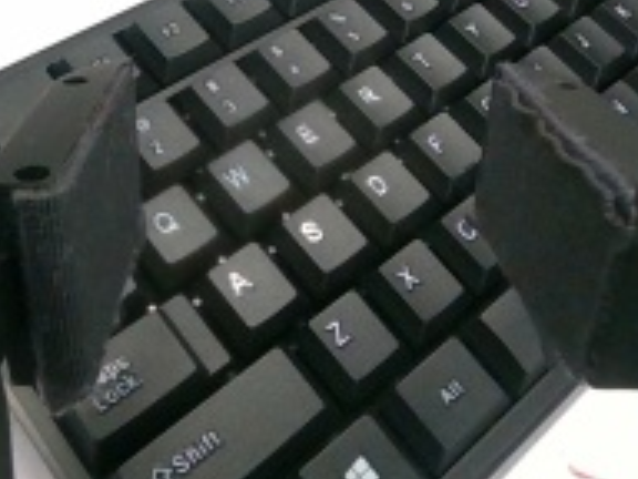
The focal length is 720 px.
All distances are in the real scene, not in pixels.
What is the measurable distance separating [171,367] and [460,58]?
0.106m

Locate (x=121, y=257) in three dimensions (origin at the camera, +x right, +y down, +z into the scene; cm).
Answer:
(-2.7, 0.2, 9.7)

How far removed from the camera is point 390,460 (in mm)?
131

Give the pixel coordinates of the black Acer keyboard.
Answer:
(490, 71)

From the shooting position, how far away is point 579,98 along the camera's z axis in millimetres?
100

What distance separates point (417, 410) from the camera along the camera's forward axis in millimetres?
136

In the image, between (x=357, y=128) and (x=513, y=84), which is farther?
(x=357, y=128)

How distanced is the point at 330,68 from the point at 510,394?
80 mm

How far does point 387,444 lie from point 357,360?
0.60 inches

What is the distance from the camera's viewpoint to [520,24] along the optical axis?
0.614 ft

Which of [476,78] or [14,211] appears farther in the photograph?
[476,78]

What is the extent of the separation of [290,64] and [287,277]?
0.168 feet

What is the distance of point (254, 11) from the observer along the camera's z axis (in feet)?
0.551

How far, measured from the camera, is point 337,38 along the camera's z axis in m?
0.169

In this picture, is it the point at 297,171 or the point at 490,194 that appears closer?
the point at 490,194

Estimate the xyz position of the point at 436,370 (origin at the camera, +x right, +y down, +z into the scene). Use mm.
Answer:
(22, 24, 140)

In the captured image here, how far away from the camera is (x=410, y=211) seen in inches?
6.02

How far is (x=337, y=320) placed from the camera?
0.139 metres
